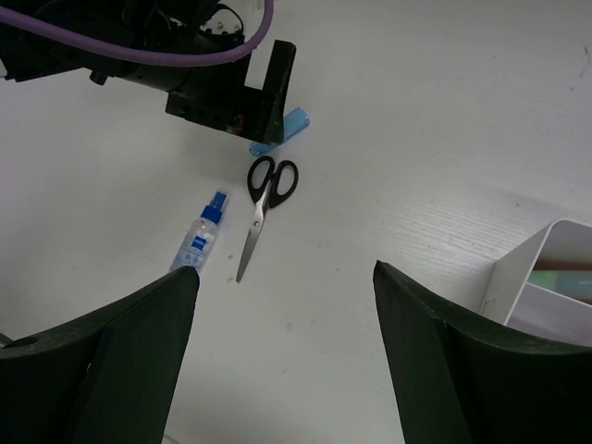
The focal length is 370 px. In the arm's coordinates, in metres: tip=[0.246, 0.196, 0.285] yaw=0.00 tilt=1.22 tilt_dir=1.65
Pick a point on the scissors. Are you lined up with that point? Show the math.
Scissors: pixel (265, 198)
Spot straight below the gripper: (345, 323)
Error right in the image: about -0.088 m
Error up in the image: about 0.147 m
Image right, in the arm's axes = (cos(yaw), sin(yaw)) = (cos(0.00), sin(0.00)) = (1.000, 0.000)
Image up, in the arm's axes = (-sin(yaw), cos(yaw)) = (0.000, 1.000)
Move = error right * image right + error up * image up = -0.088 * (1.000, 0.000) + 0.147 * (0.000, 1.000) = (-0.088, 0.147) m
Target = tip + move = (0.246, 0.196) + (-0.088, 0.147) = (0.158, 0.343) m
Length of the move = sqrt((-0.088)^2 + 0.147^2) = 0.171 m
Lined up (within 0.02 m)? 0.171 >= 0.02, so no
